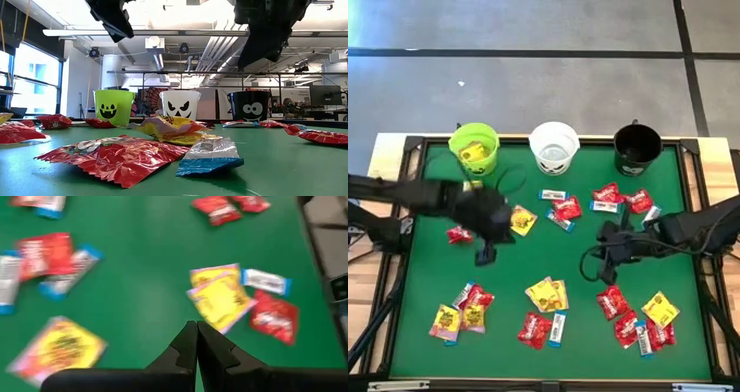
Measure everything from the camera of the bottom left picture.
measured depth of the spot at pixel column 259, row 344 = 12 inches
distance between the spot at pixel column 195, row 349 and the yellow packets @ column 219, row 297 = 9 inches
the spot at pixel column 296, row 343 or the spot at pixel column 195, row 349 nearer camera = the spot at pixel column 195, row 349
